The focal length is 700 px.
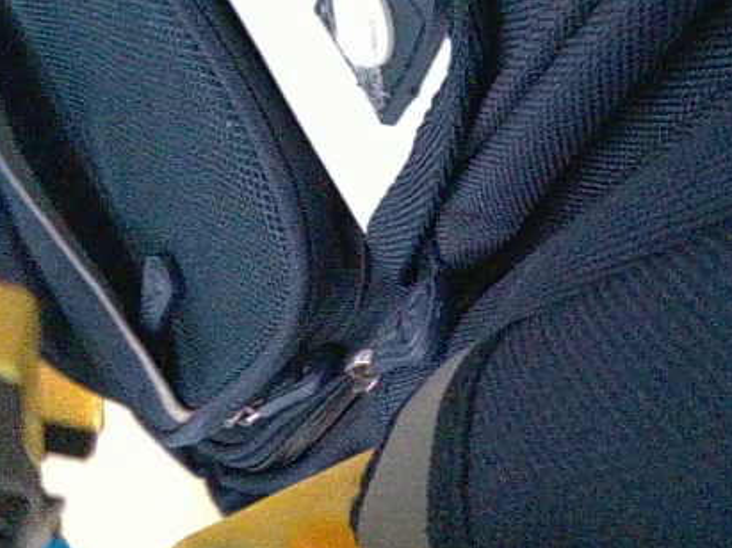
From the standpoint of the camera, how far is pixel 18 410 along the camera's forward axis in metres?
0.238

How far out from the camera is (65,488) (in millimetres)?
757

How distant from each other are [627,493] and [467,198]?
6.1 cm

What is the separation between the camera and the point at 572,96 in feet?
0.266

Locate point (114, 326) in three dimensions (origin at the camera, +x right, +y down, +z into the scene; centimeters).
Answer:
(-7.7, 1.6, 22.7)

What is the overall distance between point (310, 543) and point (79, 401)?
31.0cm

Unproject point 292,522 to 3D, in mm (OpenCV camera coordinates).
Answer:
(-7, 25, 73)

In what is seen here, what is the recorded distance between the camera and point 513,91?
8.9 cm

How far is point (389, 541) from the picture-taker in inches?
2.59

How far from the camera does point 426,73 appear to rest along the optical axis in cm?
10.4

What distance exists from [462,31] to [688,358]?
0.193 ft

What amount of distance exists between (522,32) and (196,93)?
0.304 ft

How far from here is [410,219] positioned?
0.374 feet

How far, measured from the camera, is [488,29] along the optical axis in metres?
0.091

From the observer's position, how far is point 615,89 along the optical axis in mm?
78

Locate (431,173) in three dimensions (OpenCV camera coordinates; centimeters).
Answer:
(1.0, -1.5, 10.5)

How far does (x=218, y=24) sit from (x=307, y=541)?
112mm

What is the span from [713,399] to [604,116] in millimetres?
46
